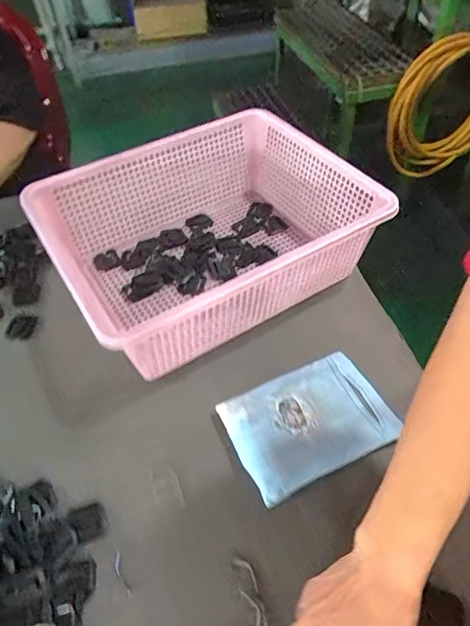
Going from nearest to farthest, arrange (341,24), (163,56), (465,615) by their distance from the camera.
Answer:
(465,615), (341,24), (163,56)

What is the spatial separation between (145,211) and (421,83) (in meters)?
1.069

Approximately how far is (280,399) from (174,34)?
8.456 feet

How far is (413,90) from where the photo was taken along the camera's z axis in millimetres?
1355

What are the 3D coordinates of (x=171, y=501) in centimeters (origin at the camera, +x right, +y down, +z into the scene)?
(-6.3, 18.5, 45.1)

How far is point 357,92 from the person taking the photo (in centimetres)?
135.1

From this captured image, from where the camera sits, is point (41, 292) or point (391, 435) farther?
point (41, 292)

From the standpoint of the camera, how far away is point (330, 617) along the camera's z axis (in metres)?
0.321

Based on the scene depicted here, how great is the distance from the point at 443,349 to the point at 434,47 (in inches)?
52.48

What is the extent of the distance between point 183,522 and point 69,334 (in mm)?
284

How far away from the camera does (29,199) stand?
590mm

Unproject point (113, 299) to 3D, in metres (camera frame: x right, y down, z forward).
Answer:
(-0.163, -0.019, 0.618)

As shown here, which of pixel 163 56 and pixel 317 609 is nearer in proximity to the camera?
pixel 317 609

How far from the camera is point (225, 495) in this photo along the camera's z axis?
0.464 m

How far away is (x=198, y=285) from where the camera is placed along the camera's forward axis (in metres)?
0.640

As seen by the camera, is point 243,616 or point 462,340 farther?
point 243,616

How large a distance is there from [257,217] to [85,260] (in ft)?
0.885

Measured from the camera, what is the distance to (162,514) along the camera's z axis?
44.6 cm

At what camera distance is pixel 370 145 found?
5.113 ft

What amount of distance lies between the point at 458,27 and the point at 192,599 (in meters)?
1.552

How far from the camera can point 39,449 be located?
0.485 metres

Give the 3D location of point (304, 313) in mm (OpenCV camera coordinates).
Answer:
(90, 0, 600)

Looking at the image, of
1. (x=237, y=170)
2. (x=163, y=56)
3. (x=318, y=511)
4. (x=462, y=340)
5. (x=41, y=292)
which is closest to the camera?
(x=462, y=340)
